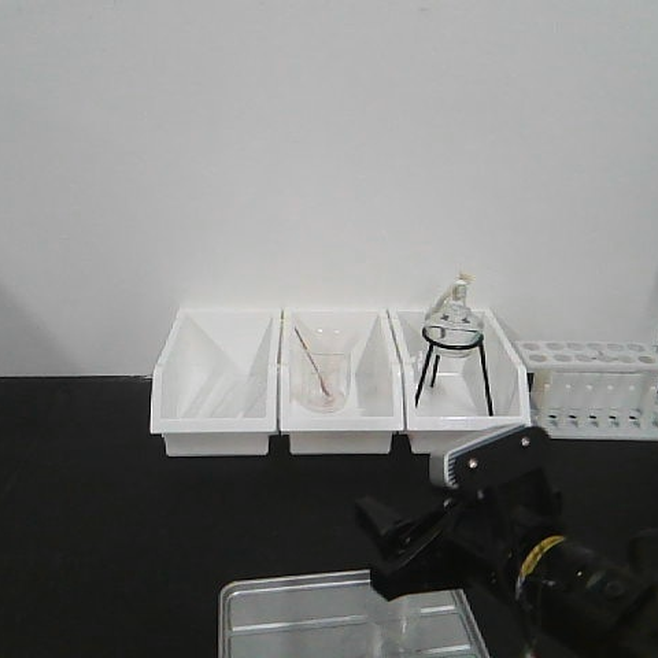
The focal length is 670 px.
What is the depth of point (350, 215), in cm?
95.8
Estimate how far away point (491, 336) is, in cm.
95.4
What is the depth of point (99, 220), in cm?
95.7
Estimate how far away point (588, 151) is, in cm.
93.4
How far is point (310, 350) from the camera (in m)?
1.01
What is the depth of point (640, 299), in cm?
102.6
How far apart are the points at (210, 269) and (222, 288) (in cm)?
3.4
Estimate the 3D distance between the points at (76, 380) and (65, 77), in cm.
44.6
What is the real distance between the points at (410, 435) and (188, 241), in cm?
41.5
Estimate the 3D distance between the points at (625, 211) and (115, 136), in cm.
72.3
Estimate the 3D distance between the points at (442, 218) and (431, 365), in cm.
22.0
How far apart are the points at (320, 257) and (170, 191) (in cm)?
22.9
